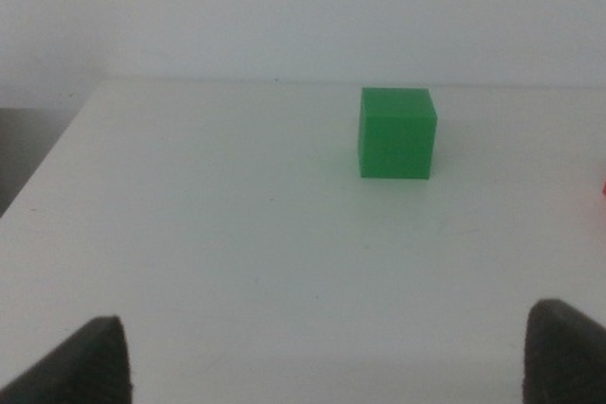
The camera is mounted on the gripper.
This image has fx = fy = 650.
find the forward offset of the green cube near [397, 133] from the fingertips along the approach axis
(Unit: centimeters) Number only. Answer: 35.7
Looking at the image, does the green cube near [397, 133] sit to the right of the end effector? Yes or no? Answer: yes
